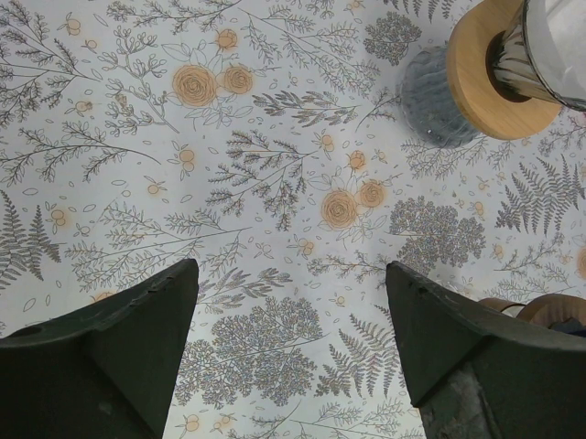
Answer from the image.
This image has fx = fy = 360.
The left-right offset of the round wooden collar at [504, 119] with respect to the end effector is 0.176 meters right.
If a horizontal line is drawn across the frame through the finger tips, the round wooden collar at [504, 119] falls above it.
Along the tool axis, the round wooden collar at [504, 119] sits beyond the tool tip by 0.176 meters.
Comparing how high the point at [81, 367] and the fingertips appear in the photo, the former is lower.
